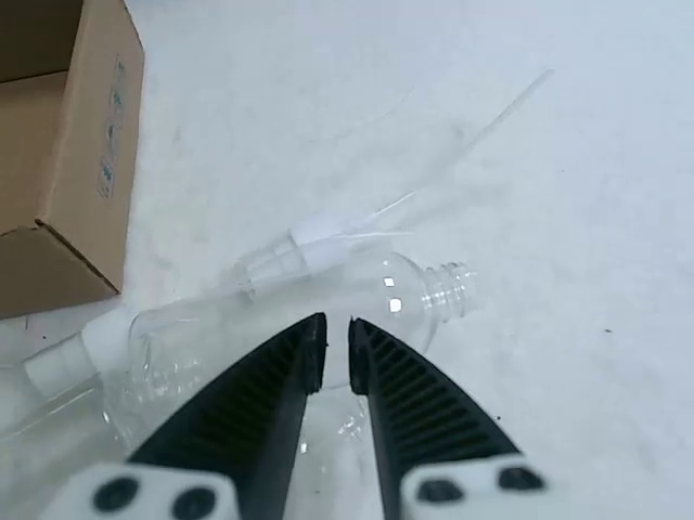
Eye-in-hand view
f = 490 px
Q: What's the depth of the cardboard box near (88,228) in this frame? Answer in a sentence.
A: It's 0.187 m away.
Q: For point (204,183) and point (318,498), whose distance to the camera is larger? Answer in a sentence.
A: Point (204,183) is further.
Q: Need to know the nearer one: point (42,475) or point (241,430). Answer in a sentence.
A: I'd say point (241,430).
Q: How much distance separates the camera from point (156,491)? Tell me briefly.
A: About 0.072 m.
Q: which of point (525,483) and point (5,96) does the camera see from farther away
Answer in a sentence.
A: Point (5,96) lies farther out.
